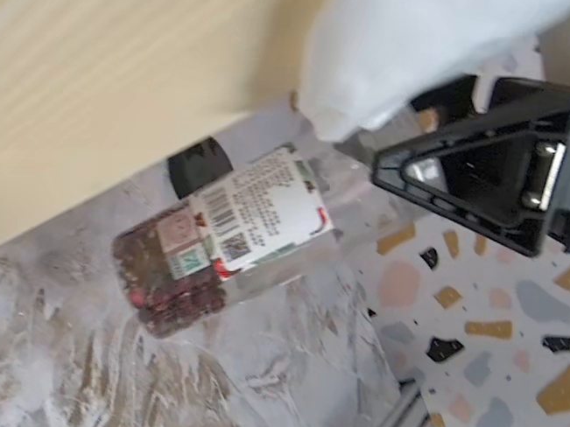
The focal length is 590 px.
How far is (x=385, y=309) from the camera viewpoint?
837mm

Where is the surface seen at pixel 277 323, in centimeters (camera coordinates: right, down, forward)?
(-1.2, 10.4, 60.3)

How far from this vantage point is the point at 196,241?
31.4 cm

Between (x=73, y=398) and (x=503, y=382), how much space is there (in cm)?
59.2

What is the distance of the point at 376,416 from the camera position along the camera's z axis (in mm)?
722

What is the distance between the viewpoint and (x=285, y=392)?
575 mm

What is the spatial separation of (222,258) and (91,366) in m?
0.138

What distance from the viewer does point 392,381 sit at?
0.792 m

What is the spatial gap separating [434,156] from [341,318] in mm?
447

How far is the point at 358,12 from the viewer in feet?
0.319

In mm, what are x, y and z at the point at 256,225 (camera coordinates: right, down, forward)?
(-17, 6, 311)

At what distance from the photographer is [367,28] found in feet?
0.330

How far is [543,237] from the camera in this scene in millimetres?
306

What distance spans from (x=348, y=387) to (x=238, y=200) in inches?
17.04

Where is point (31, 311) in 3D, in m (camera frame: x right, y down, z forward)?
(-0.162, 0.059, 0.352)

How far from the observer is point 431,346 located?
0.823 m
